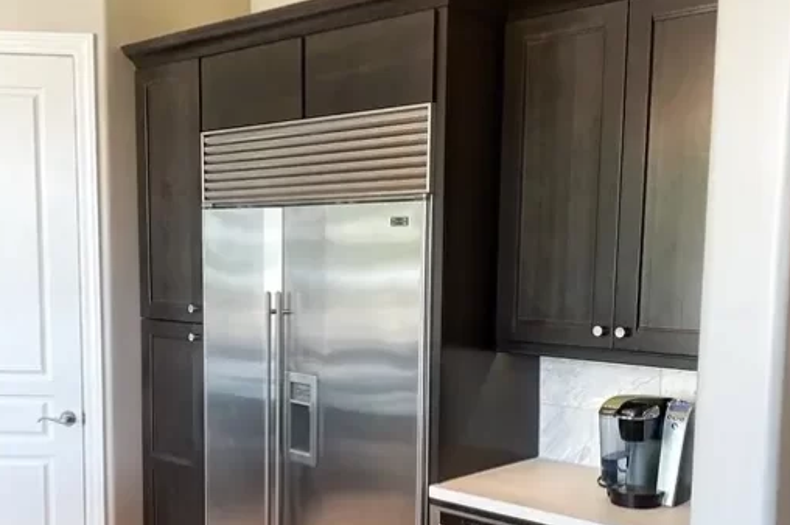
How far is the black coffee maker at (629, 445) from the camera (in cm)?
279.5
